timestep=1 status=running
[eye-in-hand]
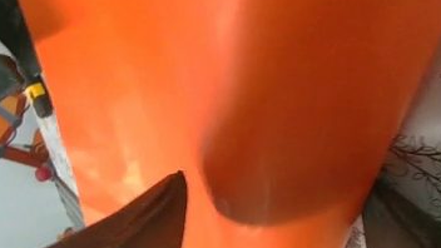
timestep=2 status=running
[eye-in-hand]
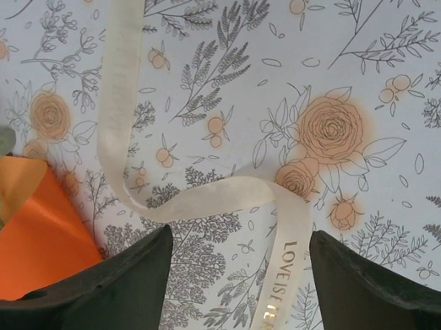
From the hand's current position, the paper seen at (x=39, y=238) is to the left.
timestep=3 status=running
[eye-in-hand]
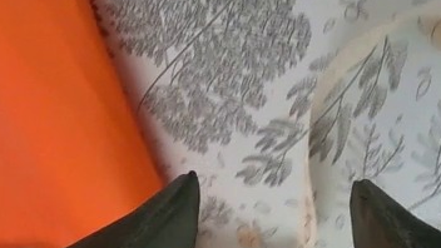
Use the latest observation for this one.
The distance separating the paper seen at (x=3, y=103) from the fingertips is 17.7 cm.
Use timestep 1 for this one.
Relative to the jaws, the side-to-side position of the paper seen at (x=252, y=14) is 0.4 cm to the left.
